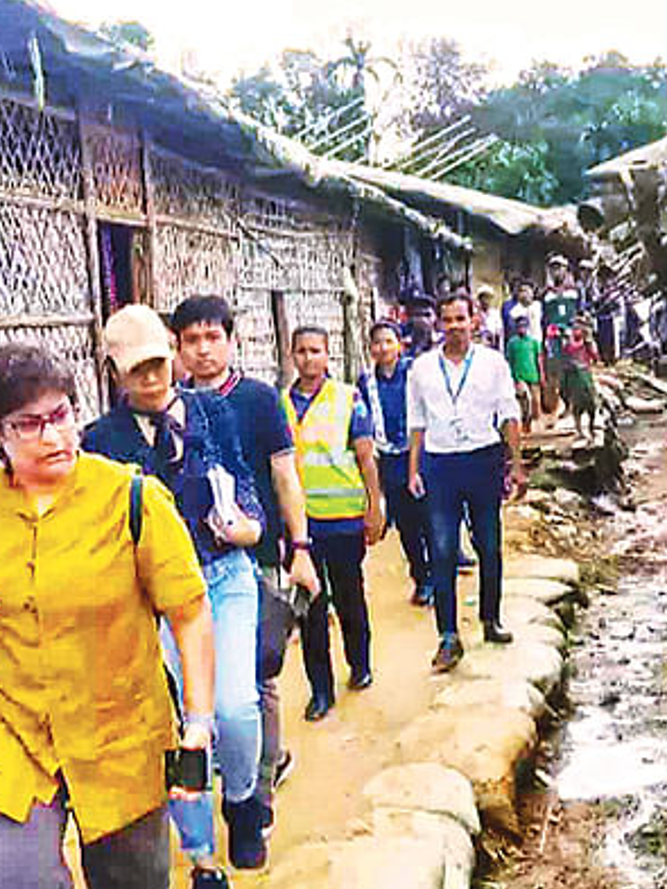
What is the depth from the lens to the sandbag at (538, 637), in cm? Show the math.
Edge pixels: (510, 633), (564, 636)
True span across the view ≈ 31.6 cm
Apparent span = √((564 - 510)² + (636 - 633)²) = 54 px
Focal length ≈ 1300 px
Distance = focal length · true span / apparent span = 1300 · 31.6 / 54 = 760.7 cm
